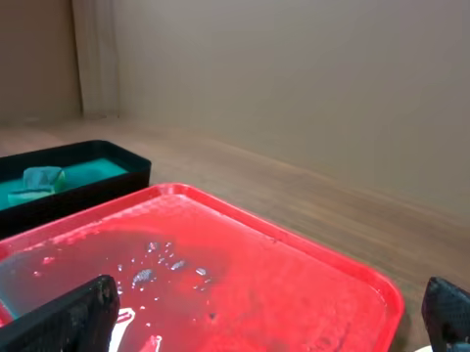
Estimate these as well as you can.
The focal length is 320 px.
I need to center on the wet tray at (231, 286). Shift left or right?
Going by the photo, left.
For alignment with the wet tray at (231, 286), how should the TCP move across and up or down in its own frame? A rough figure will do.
It's 5 cm to the left and 19 cm down in the gripper's frame.
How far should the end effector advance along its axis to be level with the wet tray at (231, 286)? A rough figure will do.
Close to 20 cm.
